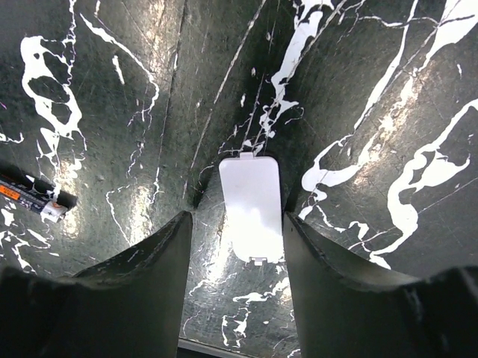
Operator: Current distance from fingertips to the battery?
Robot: Approximately 11.5 cm.
